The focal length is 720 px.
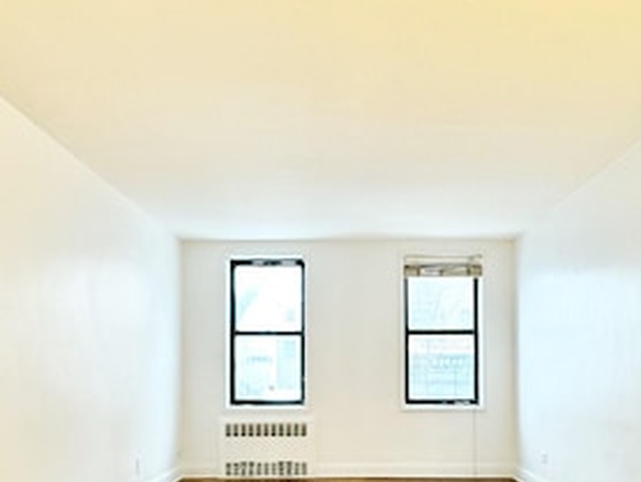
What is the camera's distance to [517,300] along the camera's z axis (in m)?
6.84

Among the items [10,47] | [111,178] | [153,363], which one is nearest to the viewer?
[10,47]

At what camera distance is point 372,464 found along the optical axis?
6788mm

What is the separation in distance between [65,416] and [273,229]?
2.92m

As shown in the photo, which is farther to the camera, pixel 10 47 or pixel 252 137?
pixel 252 137

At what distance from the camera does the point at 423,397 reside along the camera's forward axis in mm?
6966

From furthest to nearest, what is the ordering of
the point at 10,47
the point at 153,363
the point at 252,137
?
1. the point at 153,363
2. the point at 252,137
3. the point at 10,47

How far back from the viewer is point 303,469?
6.75m

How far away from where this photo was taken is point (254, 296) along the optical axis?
7232mm

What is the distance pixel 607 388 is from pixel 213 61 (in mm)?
3078

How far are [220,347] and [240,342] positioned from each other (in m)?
0.22

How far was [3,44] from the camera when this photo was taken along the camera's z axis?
301cm

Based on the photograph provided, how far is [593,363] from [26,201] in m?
3.58

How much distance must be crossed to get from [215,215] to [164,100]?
2.54 metres

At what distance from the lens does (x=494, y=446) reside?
676 cm

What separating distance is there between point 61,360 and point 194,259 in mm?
3219

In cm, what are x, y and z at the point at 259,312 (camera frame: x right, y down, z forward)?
(-60, 75, 720)

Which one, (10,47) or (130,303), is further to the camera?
(130,303)

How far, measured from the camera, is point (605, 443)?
441 cm

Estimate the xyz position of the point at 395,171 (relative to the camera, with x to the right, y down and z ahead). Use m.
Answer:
(0.48, -0.41, 4.66)

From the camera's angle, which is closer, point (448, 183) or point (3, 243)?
point (3, 243)

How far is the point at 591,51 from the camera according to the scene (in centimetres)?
297

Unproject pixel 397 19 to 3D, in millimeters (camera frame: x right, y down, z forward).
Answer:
(284, -770, 2733)
